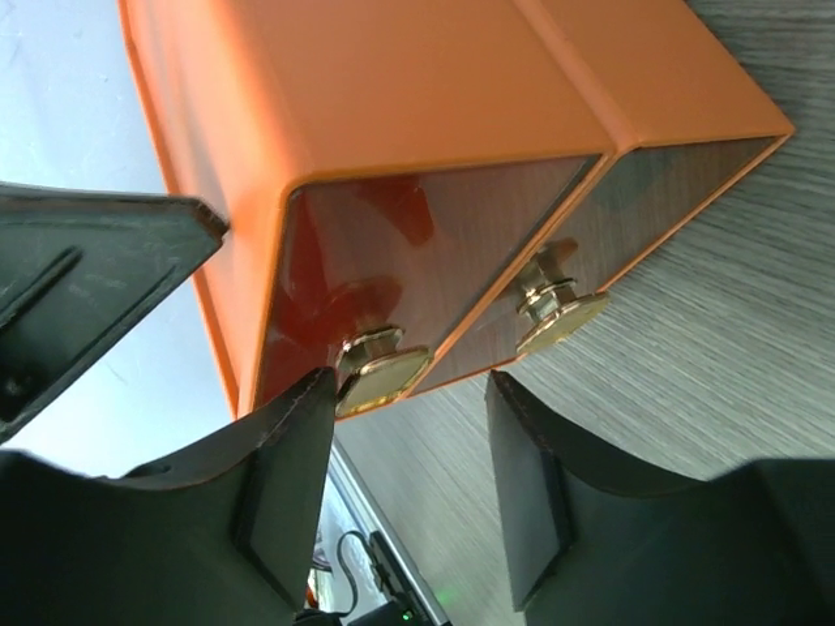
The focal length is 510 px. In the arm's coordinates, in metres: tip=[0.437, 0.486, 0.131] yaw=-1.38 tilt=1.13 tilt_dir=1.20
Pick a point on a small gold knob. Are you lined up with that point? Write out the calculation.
Small gold knob: at (375, 371)
Where the gripper would land if lowered vertically: (409, 374)
Offset right in the picture ≈ 0.000 m
Offset up in the picture ≈ 0.003 m
Picture right, in the arm's axes = (cos(yaw), sin(yaw)) = (cos(-1.38), sin(-1.38)) = (0.190, -0.982)
Picture up, in the arm's axes = (-sin(yaw), cos(yaw)) = (0.982, 0.190)
Move = offset right × picture right + offset up × picture up = 0.000 × (0.190, -0.982) + 0.003 × (0.982, 0.190) = (0.003, 0.001) m
Goal = tip + move = (0.437, 0.486) + (0.003, 0.001) = (0.440, 0.487) m
Length of the move = √(0.003² + 0.001²) = 0.003 m
Lined up (within 0.02 m)? 0.003 < 0.02, so yes
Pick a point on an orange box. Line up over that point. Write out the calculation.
Orange box: at (395, 153)
Where the gripper would land if lowered vertically: (409, 374)
Offset right in the picture ≈ 0.039 m (measured in the arm's xy plane; from this camera angle, the point appears left of the landing spot)
Offset up in the picture ≈ 0.065 m
Picture right, in the arm's axes = (cos(yaw), sin(yaw)) = (cos(-1.38), sin(-1.38)) = (0.190, -0.982)
Picture up, in the arm's axes = (-sin(yaw), cos(yaw)) = (0.982, 0.190)
Move = offset right × picture right + offset up × picture up = 0.039 × (0.190, -0.982) + 0.065 × (0.982, 0.190) = (0.071, -0.026) m
Goal = tip + move = (0.437, 0.486) + (0.071, -0.026) = (0.508, 0.460) m
Length of the move = √(0.071² + (-0.026)²) = 0.076 m
Lined up before the move (within 0.02 m)? 0.076 ≥ 0.02, so no
